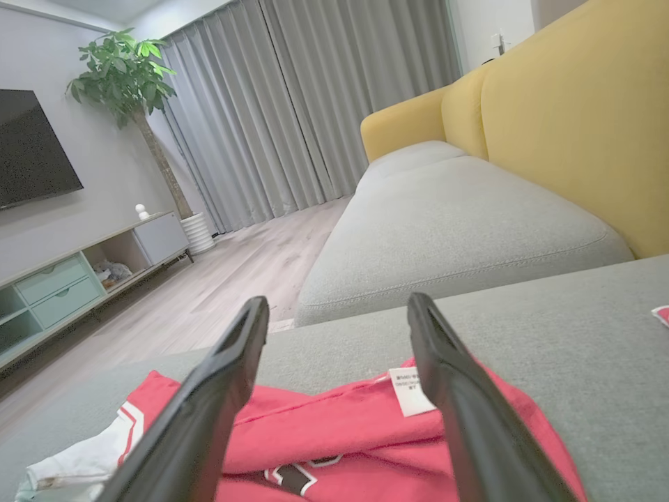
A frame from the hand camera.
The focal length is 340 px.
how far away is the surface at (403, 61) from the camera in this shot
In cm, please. 327 centimeters
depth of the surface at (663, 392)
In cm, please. 20 centimeters
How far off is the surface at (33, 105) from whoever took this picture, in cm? 237 centimeters
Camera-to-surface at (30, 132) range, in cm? 230 centimeters
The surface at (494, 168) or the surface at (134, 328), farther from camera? the surface at (134, 328)
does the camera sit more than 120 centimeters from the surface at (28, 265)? yes
